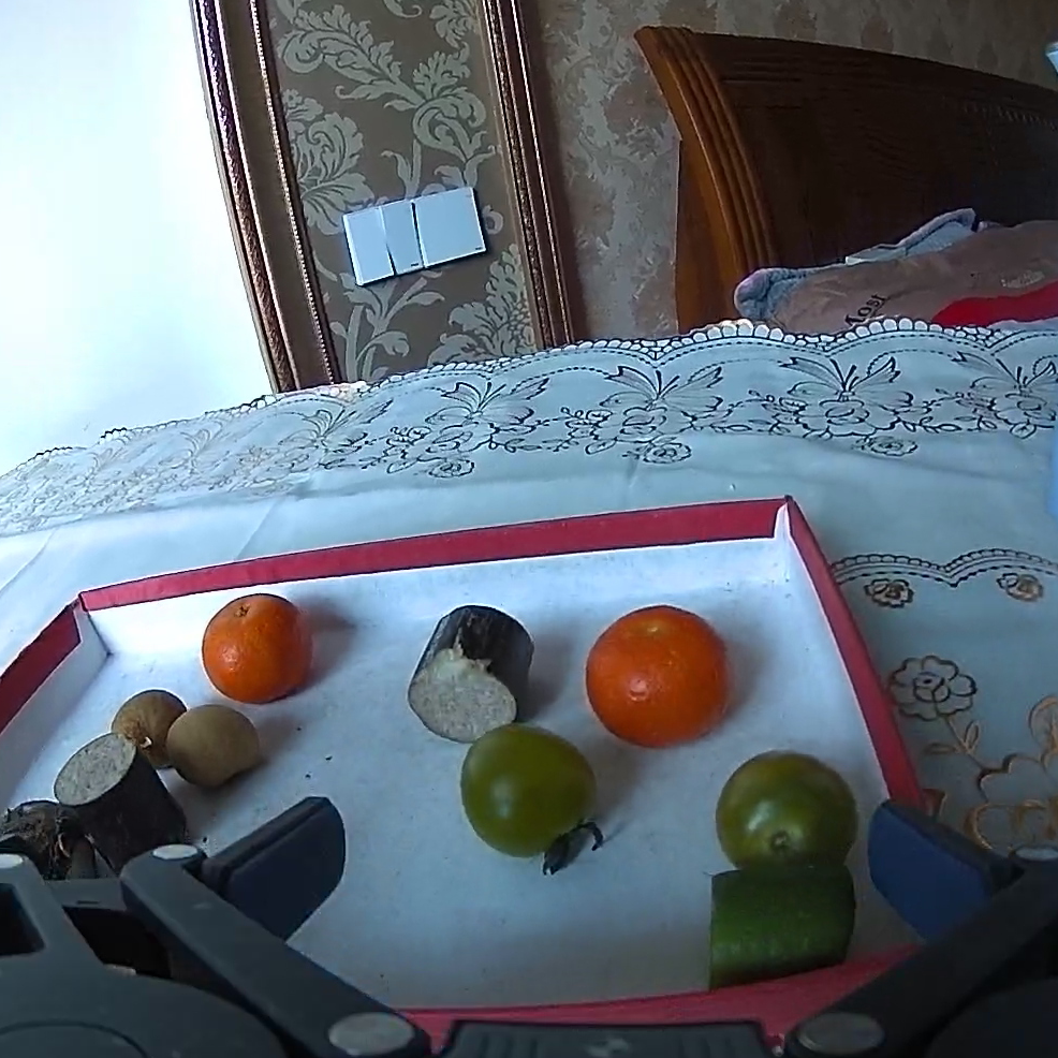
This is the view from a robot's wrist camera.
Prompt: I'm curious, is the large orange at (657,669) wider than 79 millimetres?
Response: no

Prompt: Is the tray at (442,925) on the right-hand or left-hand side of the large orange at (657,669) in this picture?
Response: left

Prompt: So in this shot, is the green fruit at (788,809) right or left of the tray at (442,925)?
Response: right

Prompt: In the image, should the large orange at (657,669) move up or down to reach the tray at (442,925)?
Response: down

